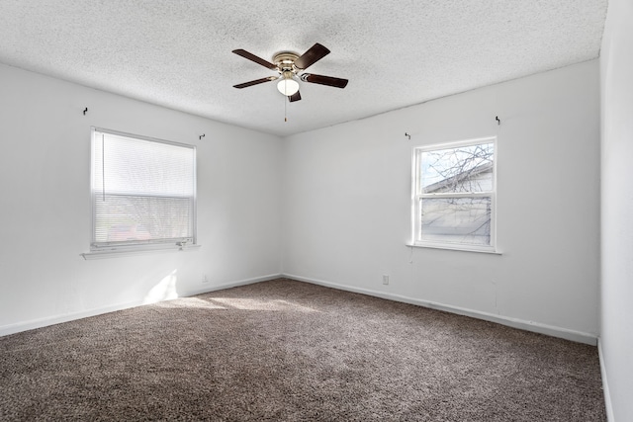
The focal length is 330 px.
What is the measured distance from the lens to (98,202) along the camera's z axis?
12.0 ft

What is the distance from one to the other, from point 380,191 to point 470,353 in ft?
7.56

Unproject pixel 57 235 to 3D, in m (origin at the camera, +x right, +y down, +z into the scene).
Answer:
(-2.66, 0.25, 3.36)

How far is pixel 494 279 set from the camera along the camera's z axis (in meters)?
3.41

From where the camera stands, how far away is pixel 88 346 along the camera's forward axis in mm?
2785

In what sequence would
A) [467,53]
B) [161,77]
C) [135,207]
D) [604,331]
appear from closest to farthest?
[604,331]
[467,53]
[161,77]
[135,207]

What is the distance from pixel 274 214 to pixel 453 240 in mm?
3006

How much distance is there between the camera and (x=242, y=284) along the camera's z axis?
5.13 metres

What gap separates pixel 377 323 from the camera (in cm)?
339

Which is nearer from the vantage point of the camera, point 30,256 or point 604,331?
point 604,331

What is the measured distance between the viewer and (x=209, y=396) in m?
2.04

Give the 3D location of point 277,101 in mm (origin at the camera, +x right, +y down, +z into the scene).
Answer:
(-474, -1333, 3959)

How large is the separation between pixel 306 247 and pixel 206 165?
203 centimetres

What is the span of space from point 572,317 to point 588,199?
107 cm

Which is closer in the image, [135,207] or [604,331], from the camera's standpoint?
[604,331]

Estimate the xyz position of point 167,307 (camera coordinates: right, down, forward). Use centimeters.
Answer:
(-179, 116, 391)

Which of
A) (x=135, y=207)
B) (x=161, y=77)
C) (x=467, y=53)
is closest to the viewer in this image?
(x=467, y=53)

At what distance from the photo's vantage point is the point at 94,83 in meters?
3.47

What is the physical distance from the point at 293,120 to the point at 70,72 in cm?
260

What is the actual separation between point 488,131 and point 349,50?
1.79 metres

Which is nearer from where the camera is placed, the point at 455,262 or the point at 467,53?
the point at 467,53

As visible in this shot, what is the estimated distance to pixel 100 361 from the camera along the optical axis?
2.51m

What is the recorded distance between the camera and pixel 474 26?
2355 millimetres
